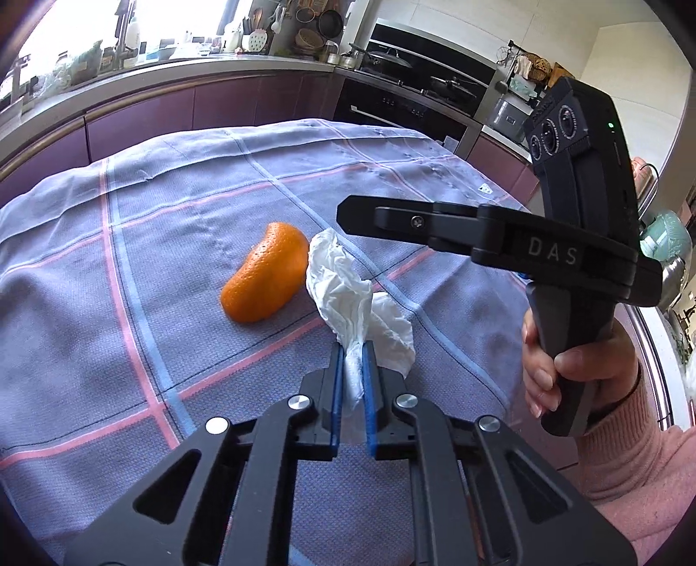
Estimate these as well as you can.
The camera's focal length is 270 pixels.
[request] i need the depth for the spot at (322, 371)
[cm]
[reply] That's 10cm.
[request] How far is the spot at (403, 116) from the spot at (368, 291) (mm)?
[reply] Best guess: 1526mm.
